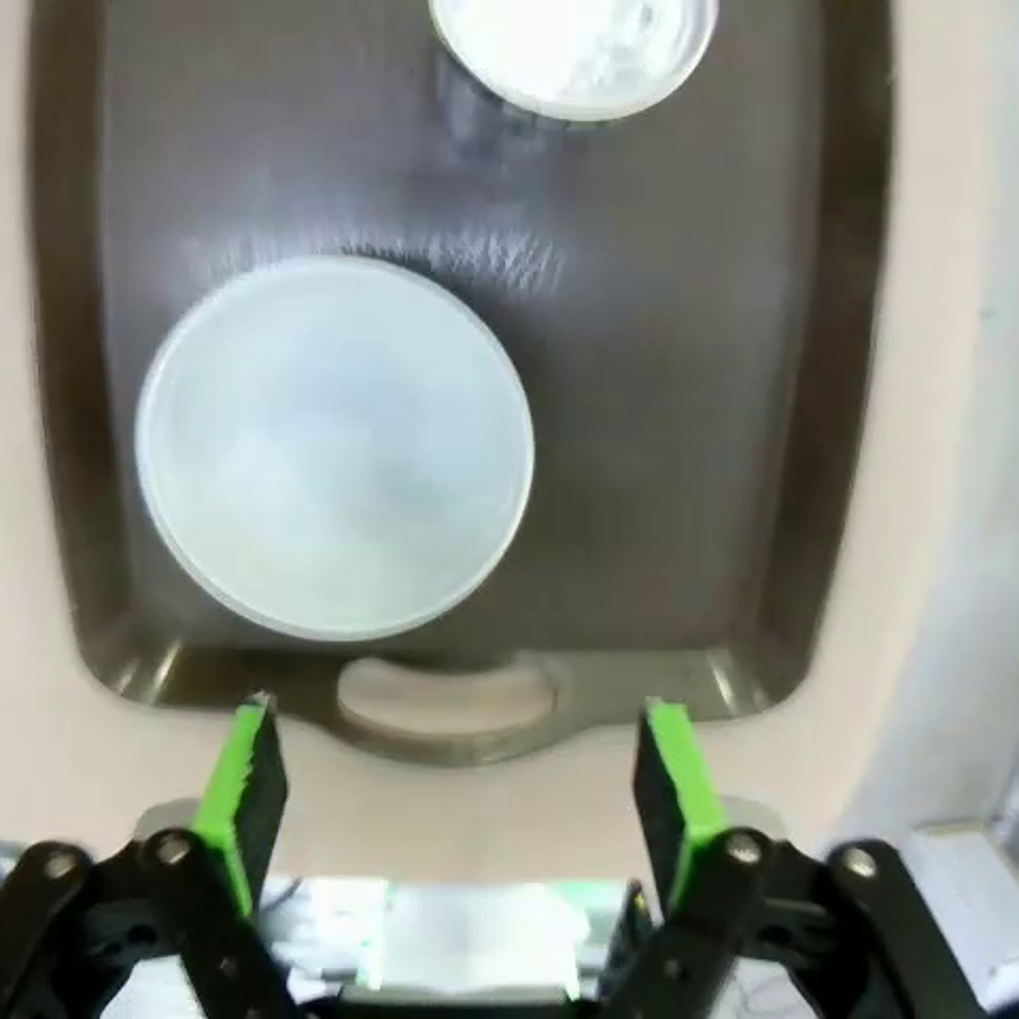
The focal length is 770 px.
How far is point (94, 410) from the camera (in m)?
0.255
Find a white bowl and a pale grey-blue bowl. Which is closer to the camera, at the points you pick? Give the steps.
White bowl: at (572, 43), depth ≈ 21.3 cm
Pale grey-blue bowl: at (334, 448), depth ≈ 26.7 cm
Comparison: 21.3 < 26.7
Closer to the camera: white bowl
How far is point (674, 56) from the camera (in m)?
0.216
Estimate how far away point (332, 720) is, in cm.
28.9
